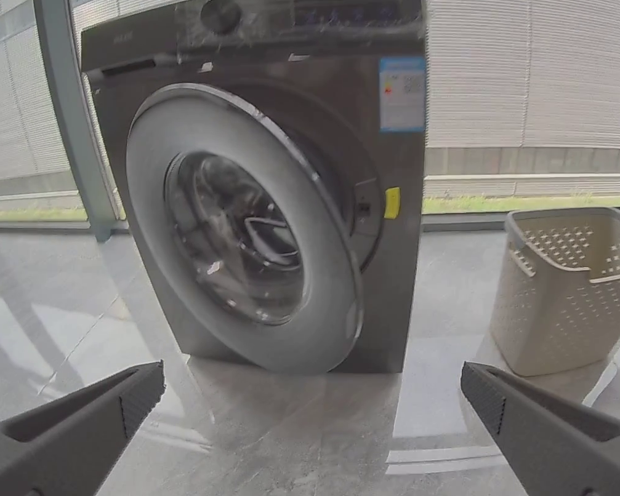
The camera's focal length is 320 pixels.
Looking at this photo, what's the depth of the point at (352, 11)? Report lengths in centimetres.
It's about 36.1 cm away.
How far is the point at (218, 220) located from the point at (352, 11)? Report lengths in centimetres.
About 42.5 cm apart.
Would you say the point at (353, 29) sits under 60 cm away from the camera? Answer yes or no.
Yes.
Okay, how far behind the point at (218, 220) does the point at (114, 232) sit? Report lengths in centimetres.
94.3 cm.
